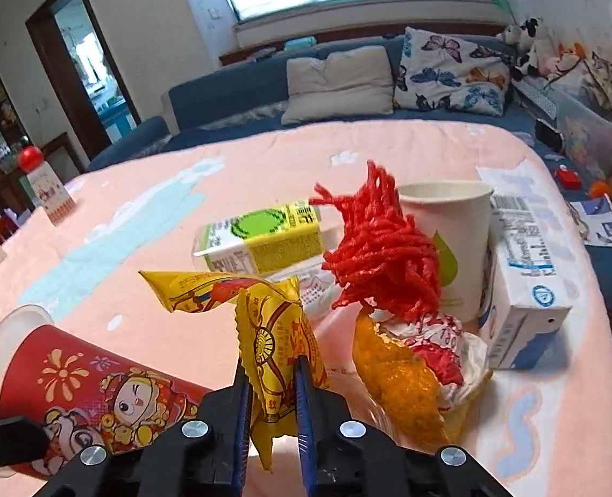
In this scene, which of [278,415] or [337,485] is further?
[278,415]

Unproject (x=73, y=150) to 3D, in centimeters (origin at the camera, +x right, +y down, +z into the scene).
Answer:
(-223.8, -104.3, 257.6)

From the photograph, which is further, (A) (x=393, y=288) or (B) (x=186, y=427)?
(A) (x=393, y=288)

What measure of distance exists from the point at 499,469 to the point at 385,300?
4.84 inches

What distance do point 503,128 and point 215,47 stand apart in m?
1.915

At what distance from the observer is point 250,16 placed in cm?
225.1

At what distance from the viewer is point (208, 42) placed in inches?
75.16

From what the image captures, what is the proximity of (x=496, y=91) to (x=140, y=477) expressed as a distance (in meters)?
1.835

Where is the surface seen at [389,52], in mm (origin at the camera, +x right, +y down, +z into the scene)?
(479, -1081, 1552)

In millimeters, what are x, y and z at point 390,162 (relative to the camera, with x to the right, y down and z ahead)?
(113, -114, 419)

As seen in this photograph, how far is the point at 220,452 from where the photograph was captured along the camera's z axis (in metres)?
0.066

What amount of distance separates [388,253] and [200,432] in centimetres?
10.6

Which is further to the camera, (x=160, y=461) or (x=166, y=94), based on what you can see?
(x=166, y=94)

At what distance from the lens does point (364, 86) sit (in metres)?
1.598

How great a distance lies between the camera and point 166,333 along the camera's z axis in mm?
267

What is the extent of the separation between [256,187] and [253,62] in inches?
68.22

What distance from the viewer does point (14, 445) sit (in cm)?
6.6

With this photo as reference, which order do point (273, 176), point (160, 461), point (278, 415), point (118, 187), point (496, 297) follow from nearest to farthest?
1. point (160, 461)
2. point (278, 415)
3. point (496, 297)
4. point (273, 176)
5. point (118, 187)

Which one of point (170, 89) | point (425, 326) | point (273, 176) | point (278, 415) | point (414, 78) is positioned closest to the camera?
point (278, 415)

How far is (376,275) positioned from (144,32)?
8.407 feet

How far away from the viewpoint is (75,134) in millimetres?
2471

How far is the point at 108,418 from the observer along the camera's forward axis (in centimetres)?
9.3

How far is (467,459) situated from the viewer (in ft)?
0.204
